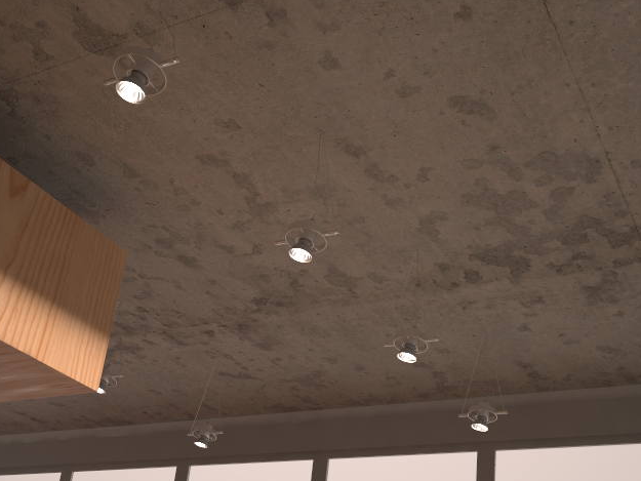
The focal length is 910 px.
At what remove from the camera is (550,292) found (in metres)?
3.84

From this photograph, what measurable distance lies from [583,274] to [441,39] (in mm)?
1455

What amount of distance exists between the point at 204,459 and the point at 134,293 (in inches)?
70.8

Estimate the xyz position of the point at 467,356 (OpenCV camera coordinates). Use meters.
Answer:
(0.73, 0.58, 4.51)

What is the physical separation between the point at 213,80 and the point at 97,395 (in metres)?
3.31

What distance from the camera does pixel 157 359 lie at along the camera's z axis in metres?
5.00

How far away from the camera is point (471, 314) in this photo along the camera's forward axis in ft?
13.4

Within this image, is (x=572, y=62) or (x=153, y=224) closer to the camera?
(x=572, y=62)

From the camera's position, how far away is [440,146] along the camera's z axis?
305 centimetres

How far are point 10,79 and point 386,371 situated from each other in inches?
101

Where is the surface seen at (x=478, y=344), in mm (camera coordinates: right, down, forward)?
(765, 502, 4366)

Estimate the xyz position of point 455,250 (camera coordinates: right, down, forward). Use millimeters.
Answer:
(537, 43, 3620)

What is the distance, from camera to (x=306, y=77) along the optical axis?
9.25 ft

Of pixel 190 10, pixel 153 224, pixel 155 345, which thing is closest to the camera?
pixel 190 10

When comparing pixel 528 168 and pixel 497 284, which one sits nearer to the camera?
pixel 528 168

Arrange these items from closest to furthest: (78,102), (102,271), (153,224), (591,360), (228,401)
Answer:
(78,102)
(102,271)
(153,224)
(591,360)
(228,401)

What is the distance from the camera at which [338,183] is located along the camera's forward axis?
10.8 feet

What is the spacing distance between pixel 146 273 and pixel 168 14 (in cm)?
167

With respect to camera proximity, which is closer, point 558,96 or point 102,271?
point 558,96

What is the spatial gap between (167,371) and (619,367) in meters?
2.46

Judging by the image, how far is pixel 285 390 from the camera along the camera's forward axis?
17.1ft

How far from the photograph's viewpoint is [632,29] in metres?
2.52

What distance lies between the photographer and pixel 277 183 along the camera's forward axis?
3.34 meters
